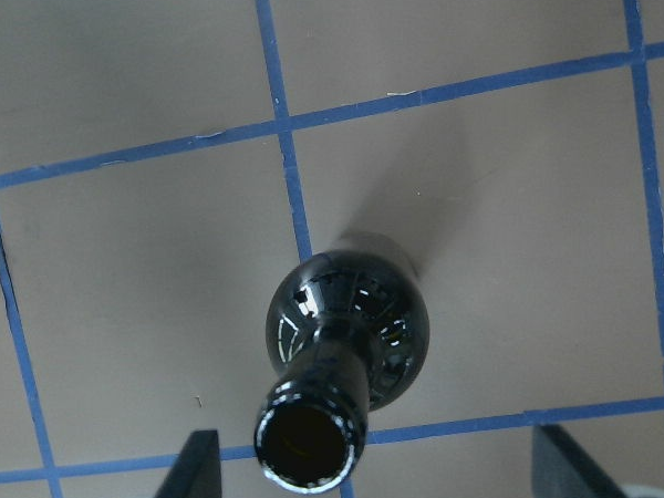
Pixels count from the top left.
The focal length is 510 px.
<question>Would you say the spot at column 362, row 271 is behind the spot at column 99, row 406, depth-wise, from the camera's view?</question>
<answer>no</answer>
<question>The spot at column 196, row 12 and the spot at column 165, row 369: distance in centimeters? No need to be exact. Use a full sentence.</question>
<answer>The Euclidean distance from the spot at column 196, row 12 to the spot at column 165, row 369 measures 27 cm.</answer>
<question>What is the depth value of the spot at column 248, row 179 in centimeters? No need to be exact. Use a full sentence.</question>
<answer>The spot at column 248, row 179 lies at roughly 37 cm from the camera.</answer>
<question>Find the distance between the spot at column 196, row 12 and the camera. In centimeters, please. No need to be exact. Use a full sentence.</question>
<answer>The spot at column 196, row 12 has a depth from the camera of 36 cm.</answer>
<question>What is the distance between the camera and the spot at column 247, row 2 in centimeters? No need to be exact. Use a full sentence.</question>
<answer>Along the camera's viewing axis, the spot at column 247, row 2 is 36 cm out.</answer>
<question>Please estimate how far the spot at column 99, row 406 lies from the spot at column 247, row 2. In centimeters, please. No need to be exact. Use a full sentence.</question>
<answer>Measured in 3D, the distance from the spot at column 99, row 406 to the spot at column 247, row 2 is 33 cm.</answer>
